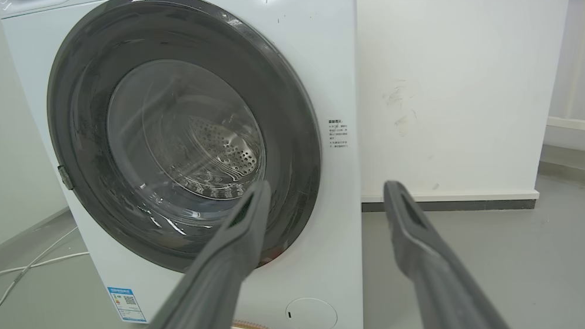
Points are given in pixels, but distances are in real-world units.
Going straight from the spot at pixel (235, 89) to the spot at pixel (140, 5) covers 163 mm.
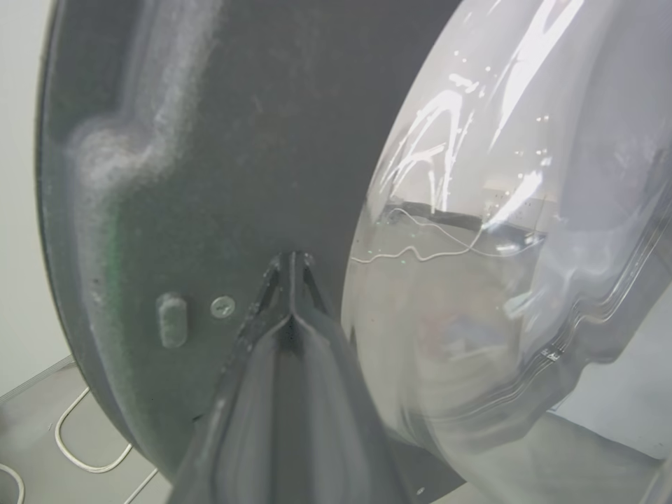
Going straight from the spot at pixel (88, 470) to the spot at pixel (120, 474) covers 77 mm.
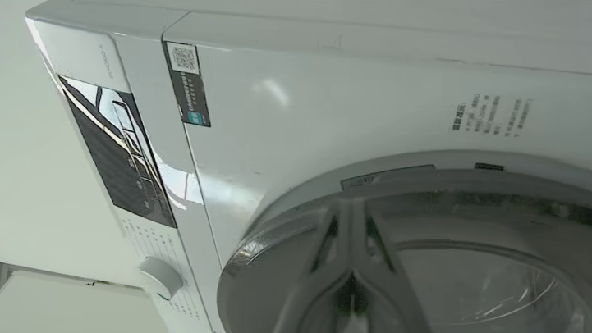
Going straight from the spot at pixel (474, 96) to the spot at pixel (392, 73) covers 54 mm.
